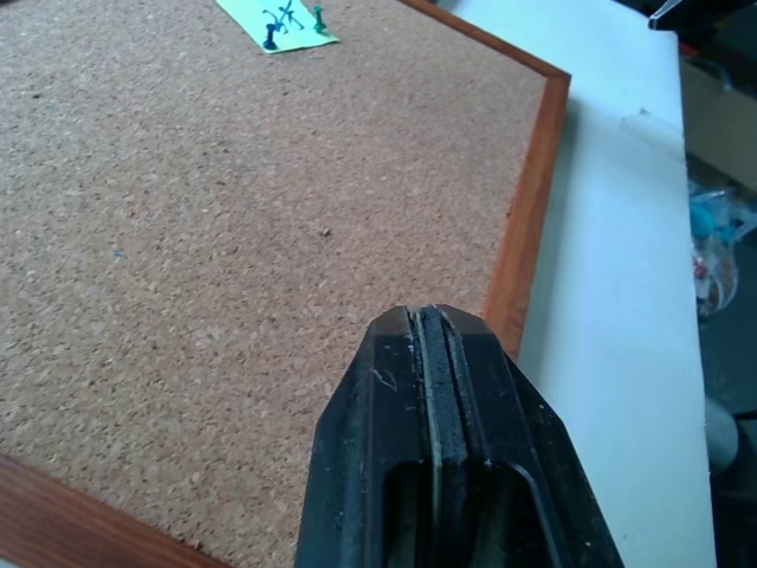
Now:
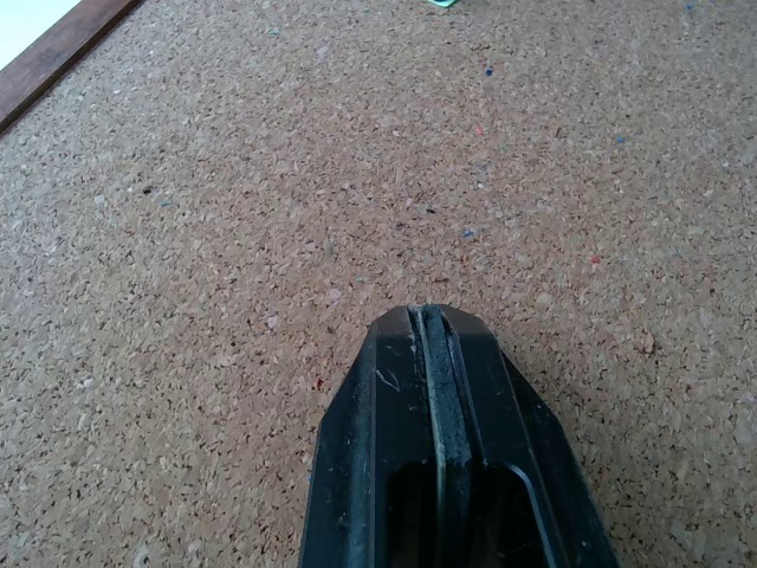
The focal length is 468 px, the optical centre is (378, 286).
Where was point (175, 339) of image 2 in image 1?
[39, 177]
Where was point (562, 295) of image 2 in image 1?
[289, 204]
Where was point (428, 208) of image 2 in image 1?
[225, 150]
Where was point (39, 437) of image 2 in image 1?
out of view
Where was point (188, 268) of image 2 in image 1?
[57, 144]
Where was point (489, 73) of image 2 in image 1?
[285, 94]
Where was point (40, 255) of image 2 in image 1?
out of view
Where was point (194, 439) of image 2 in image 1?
[40, 227]
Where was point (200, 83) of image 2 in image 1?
[90, 47]
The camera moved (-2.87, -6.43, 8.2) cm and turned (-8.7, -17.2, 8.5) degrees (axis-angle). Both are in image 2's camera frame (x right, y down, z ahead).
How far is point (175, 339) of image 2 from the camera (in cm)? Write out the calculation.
Same point in image 1: (39, 177)
Lens distortion: small
Without the rotation = (39, 177) rotated by (8.7, 17.2, -8.5) degrees = (196, 158)
Parallax in y = 158 - 339 = -181 px
Pixels from centre = 158 - 286 = -128 px
Depth = (focal length * move down - pixels from centre * move ahead) / parallax = (468 * (-6.43) - (-128) * 8.2) / (-181) = (-3009.24 - (-1049.6)) / (-181) = -1959.64 / (-181) = 10.8 cm
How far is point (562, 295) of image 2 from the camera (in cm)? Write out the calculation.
Same point in image 1: (289, 204)
Lens distortion: small
Without the rotation = (289, 204) rotated by (8.7, 17.2, -8.5) degrees = (413, 134)
Parallax in y = 134 - 295 = -161 px
Pixels from centre = 134 - 286 = -152 px
Depth = (focal length * move down - pixels from centre * move ahead) / parallax = (468 * (-6.43) - (-152) * 8.2) / (-161) = (-3009.24 - (-1246.4)) / (-161) = -1762.84 / (-161) = 10.9 cm
